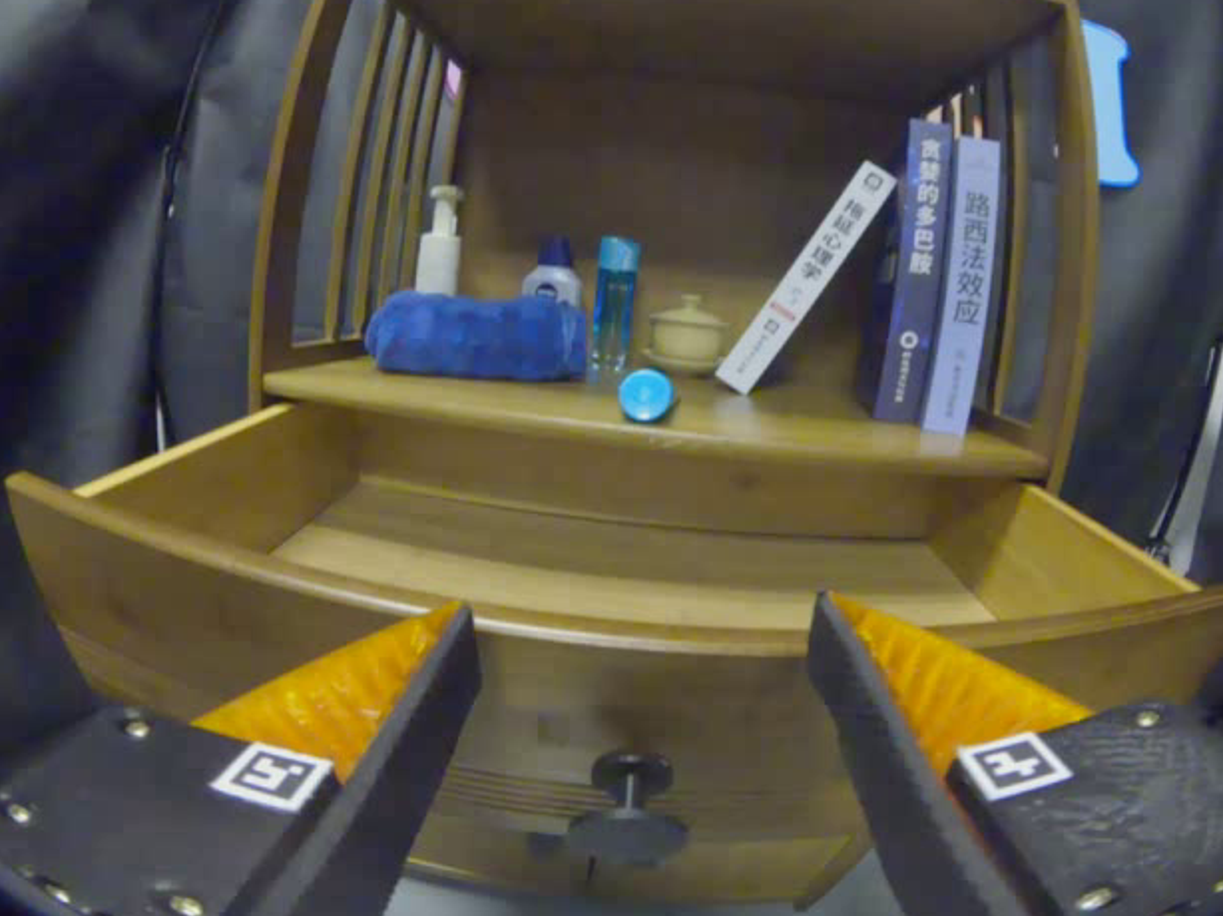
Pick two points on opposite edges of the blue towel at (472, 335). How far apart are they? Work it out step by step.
Physical size: about 16.8 cm
Edge pixels: (365, 332), (586, 339)
Size in pixels = sqrt((586 - 365)^2 + (339 - 332)^2) = 221 px
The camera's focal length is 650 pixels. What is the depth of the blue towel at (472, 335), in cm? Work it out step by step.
Depth = focal length * physical size / size in pixels = 650 * 16.8 / 221 = 49.4 cm
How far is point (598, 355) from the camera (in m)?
0.641
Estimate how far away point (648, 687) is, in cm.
14.4
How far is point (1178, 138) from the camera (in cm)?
73.2
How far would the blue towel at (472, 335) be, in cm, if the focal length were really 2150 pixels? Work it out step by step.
Depth = focal length * physical size / size in pixels = 2150 * 16.8 / 221 = 163.4 cm
